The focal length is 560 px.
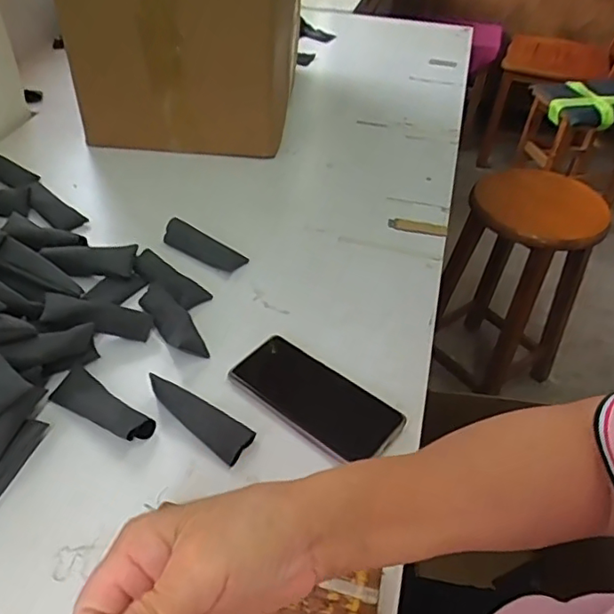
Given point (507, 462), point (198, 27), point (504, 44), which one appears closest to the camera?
point (507, 462)

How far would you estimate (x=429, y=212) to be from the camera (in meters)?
0.784

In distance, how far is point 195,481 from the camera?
1.536ft

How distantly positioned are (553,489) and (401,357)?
0.270 metres

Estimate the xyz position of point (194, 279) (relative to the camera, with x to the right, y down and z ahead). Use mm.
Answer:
(-131, -32, 647)

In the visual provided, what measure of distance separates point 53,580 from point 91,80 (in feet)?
2.254

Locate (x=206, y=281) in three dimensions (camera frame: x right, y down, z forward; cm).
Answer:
(-11.6, -3.0, 64.7)

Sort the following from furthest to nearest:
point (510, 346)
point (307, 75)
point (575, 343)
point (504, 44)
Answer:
point (504, 44) → point (575, 343) → point (510, 346) → point (307, 75)

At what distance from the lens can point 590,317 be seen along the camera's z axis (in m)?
1.831

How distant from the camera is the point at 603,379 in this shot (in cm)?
163.9

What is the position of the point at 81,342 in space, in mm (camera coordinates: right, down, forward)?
(-211, 33, 517)

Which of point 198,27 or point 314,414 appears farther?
point 198,27

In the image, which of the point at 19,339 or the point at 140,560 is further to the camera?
the point at 19,339

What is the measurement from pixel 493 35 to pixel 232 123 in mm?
1568

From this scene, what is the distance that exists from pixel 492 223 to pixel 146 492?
98.7 centimetres

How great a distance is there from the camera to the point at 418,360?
1.907 feet

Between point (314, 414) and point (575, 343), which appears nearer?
point (314, 414)

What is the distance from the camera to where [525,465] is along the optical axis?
0.311 meters

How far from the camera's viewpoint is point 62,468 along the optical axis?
461mm

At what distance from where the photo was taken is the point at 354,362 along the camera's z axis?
0.565 metres

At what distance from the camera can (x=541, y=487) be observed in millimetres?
317

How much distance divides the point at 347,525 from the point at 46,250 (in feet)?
1.702

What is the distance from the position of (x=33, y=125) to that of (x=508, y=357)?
1.246 meters
